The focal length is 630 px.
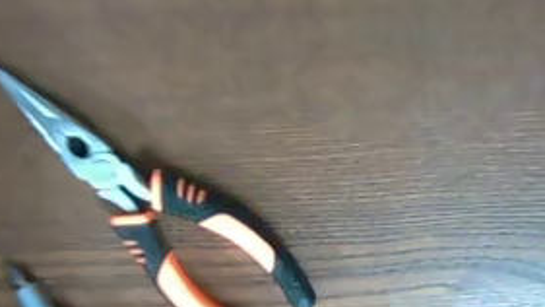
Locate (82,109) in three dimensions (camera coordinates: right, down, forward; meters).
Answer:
(-0.082, -0.018, 0.285)

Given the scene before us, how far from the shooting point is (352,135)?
28.4 cm

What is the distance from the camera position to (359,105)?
28.3 cm

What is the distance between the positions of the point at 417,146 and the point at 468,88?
3.4cm

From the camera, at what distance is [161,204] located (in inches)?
10.63

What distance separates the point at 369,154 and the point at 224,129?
0.066m

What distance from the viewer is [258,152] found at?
286 millimetres

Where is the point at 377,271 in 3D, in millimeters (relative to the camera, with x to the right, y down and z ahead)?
(50, 55, 291)

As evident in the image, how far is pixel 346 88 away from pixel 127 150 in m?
0.101

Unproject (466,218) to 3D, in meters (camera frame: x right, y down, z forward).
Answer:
(0.091, 0.030, 0.288)

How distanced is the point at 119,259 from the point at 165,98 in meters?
0.077

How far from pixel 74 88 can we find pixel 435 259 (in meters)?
0.180

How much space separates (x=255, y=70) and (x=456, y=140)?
9.6 centimetres

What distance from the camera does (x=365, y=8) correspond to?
0.914ft

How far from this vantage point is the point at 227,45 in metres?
0.281

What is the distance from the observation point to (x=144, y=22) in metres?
0.281

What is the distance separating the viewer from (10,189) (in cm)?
28.9

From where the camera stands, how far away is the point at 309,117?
0.284 meters
